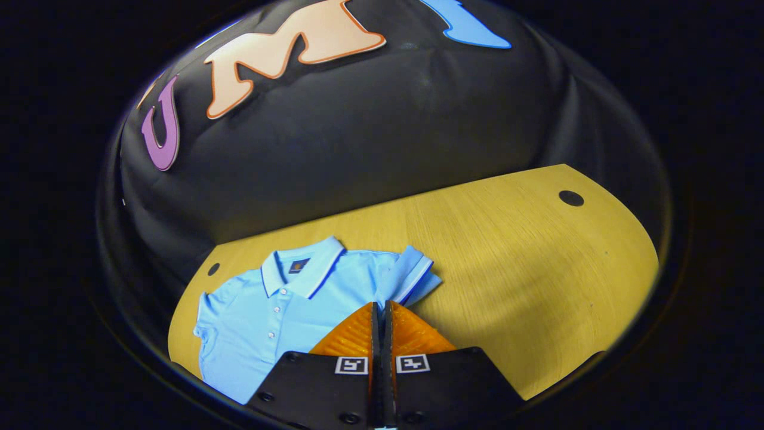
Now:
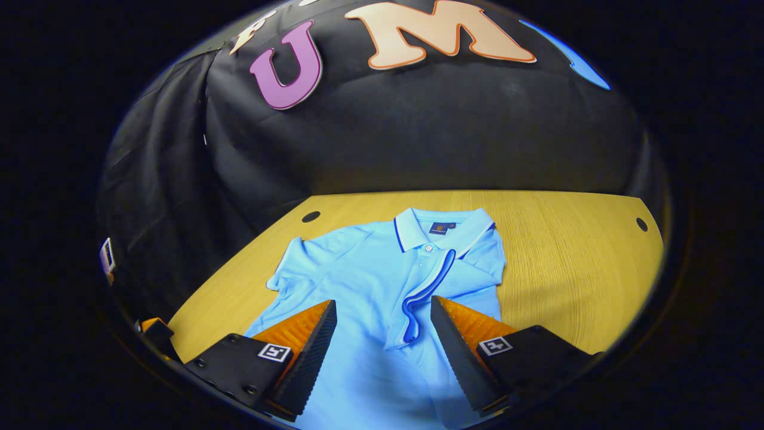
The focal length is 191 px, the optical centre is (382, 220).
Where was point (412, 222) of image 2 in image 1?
[273, 266]
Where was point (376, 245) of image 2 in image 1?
[249, 293]
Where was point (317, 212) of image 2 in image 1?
[218, 264]
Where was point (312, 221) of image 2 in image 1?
[214, 273]
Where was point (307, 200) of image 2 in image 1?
[213, 251]
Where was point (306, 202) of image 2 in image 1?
[212, 254]
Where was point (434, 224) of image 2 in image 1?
[293, 264]
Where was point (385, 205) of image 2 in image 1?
[261, 246]
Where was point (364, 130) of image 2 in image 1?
[222, 180]
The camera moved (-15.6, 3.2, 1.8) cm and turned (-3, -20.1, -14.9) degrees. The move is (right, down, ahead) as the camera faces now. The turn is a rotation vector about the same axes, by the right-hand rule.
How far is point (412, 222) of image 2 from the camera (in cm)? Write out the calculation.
Match in image 1: (273, 266)
Lens distortion: too large to triangulate
Depth ≈ 34.2 cm
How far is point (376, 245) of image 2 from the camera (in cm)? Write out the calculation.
Match in image 1: (249, 293)
Lens distortion: too large to triangulate
Depth ≈ 32.8 cm
